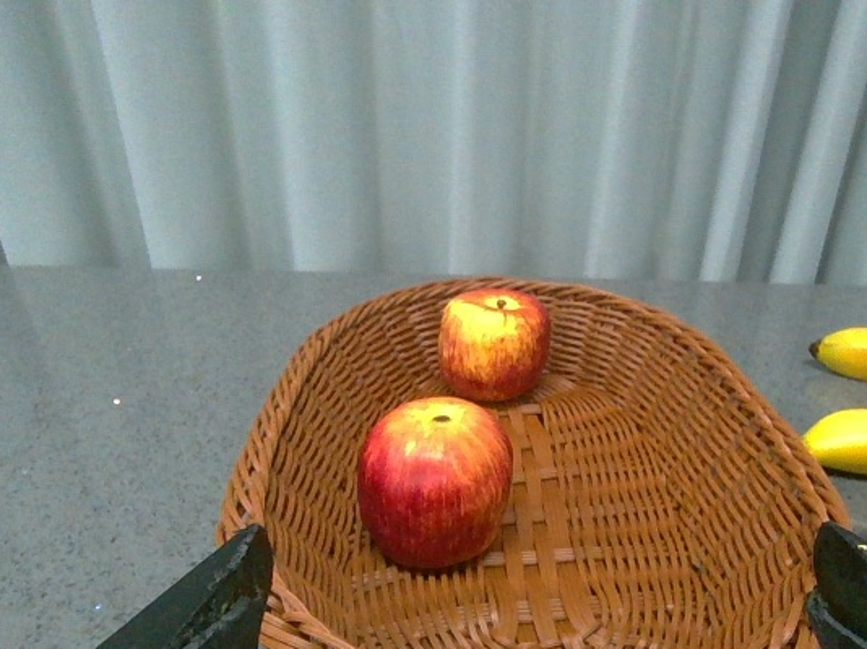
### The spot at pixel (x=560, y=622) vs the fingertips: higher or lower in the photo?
lower

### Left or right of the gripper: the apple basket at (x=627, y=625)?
right

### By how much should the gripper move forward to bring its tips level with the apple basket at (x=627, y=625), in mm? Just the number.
103

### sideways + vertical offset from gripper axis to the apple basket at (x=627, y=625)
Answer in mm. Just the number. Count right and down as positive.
53, 140

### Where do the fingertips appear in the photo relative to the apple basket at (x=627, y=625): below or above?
above

